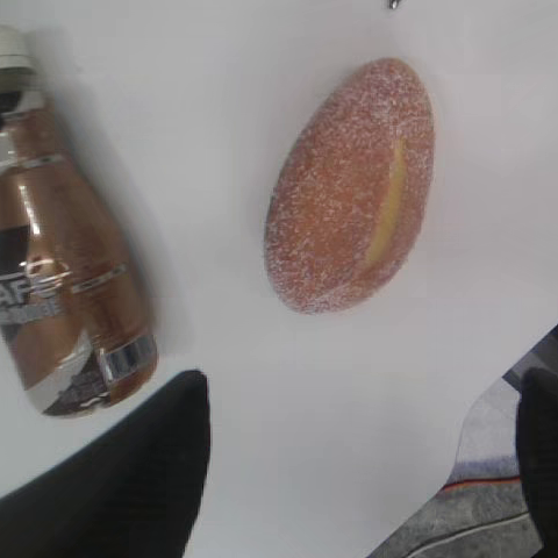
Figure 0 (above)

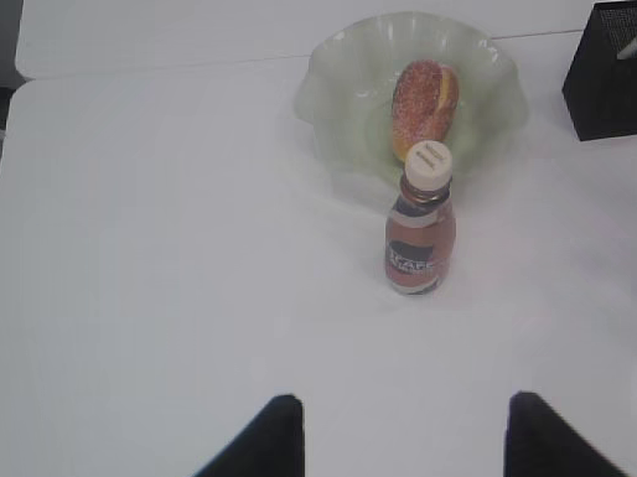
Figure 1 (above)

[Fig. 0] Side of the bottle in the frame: left.
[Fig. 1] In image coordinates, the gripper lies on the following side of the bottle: left.
